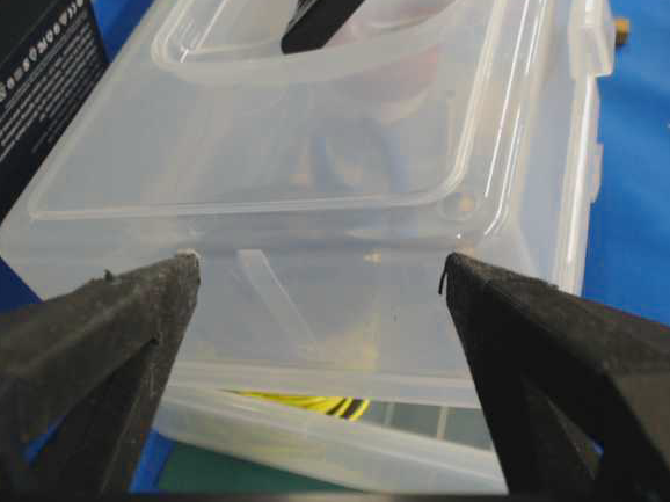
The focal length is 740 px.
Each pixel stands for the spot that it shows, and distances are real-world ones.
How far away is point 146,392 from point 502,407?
0.215 feet

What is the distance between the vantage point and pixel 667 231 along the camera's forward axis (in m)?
0.408

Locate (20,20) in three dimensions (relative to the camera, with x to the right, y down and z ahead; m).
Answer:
(-0.152, -0.111, 0.349)

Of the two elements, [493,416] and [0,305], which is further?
[0,305]

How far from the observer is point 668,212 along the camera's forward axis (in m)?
0.416

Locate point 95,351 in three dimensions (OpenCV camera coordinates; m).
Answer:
(-0.036, 0.015, 0.110)

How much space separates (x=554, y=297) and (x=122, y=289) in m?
0.075

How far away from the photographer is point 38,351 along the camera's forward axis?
0.321ft

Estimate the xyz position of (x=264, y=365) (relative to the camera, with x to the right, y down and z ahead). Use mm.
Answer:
(-26, 42, 271)

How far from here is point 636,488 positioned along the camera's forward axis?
0.285 ft

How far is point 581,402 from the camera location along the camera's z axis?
98 mm

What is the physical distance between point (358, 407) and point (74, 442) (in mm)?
188

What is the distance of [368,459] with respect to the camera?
0.900ft

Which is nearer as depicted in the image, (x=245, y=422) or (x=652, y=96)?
(x=245, y=422)

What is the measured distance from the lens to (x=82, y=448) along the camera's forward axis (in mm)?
126

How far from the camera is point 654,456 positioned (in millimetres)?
88

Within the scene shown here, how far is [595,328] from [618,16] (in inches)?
18.80

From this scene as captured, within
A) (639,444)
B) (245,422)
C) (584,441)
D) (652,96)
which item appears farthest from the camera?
(652,96)

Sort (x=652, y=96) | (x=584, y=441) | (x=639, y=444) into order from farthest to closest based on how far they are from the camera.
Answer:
(x=652, y=96)
(x=584, y=441)
(x=639, y=444)

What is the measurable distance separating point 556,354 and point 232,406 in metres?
0.182

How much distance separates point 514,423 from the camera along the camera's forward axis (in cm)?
13.1

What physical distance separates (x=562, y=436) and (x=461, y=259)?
4.4 centimetres

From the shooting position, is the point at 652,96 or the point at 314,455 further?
the point at 652,96
